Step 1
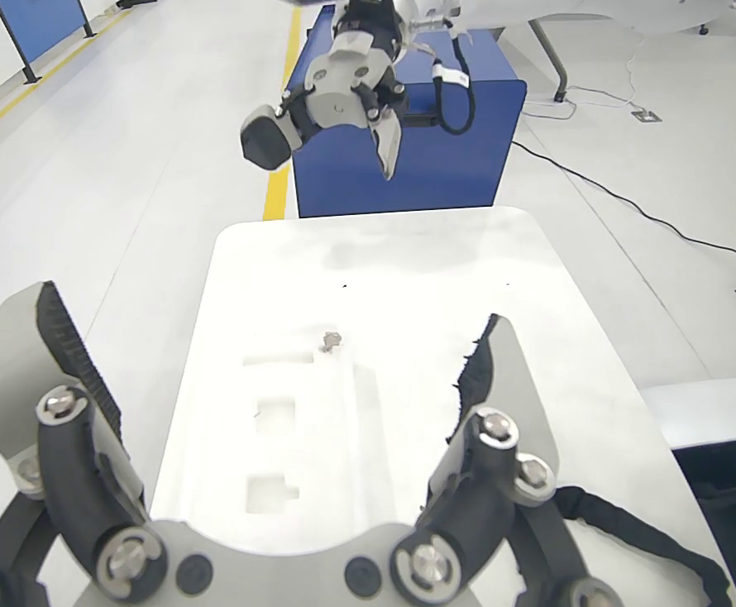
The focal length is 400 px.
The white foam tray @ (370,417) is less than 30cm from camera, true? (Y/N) N
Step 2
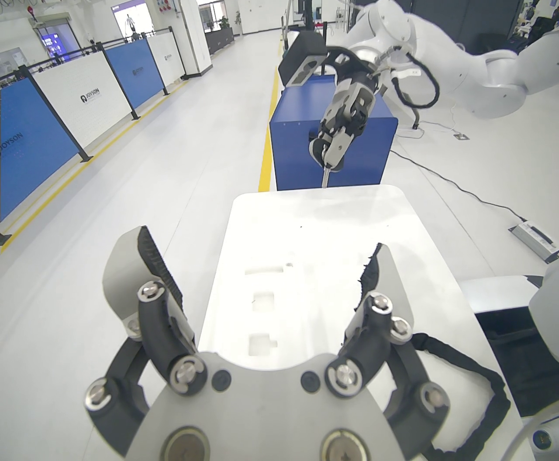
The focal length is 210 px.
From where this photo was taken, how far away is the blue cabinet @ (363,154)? 71.2cm
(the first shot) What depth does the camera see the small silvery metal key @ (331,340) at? 54.0cm
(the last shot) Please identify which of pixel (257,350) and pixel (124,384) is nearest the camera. pixel (124,384)
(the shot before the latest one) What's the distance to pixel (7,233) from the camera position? 162.6cm
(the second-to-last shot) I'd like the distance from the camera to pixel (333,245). 73.2cm
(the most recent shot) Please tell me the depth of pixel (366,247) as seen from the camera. 57.5cm
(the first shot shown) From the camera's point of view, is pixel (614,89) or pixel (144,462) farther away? pixel (614,89)
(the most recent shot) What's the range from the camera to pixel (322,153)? 30.1cm
